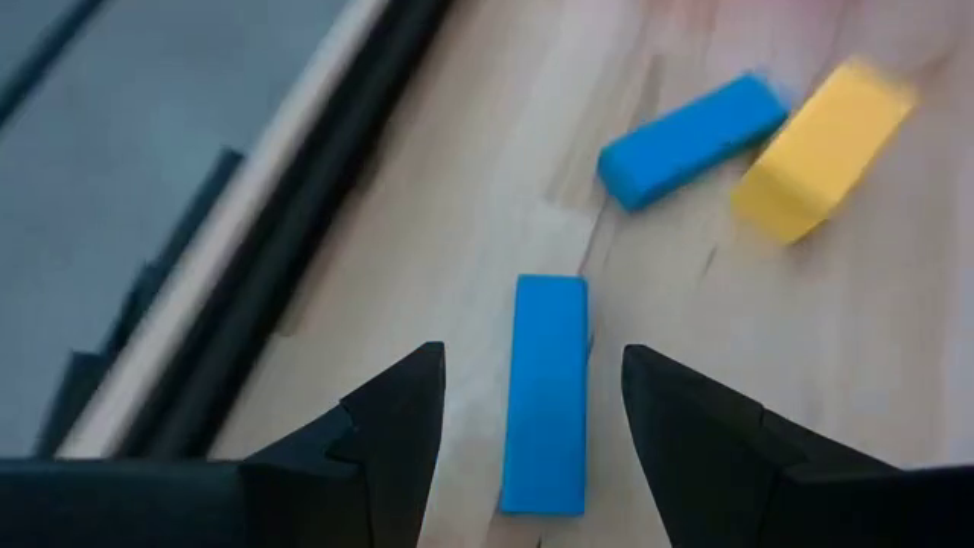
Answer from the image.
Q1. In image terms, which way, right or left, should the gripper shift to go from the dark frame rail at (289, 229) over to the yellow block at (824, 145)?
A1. right

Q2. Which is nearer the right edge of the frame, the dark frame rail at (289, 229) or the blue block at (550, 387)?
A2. the blue block

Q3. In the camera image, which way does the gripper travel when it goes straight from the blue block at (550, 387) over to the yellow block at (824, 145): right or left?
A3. right

